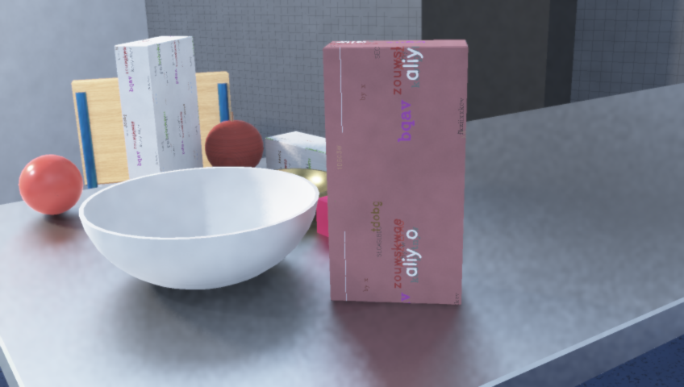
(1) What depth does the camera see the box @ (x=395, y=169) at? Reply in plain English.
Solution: Seen from the camera, the box @ (x=395, y=169) lies at a depth of 47.7 centimetres.
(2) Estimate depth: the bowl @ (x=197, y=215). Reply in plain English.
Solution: Seen from the camera, the bowl @ (x=197, y=215) lies at a depth of 62.7 centimetres.
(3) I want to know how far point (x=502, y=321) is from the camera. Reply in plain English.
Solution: The camera sees point (x=502, y=321) at a depth of 47.7 centimetres.
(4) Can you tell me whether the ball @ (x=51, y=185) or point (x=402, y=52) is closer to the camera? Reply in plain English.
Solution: Of the ball @ (x=51, y=185) and point (x=402, y=52), the camera is closer to point (x=402, y=52).
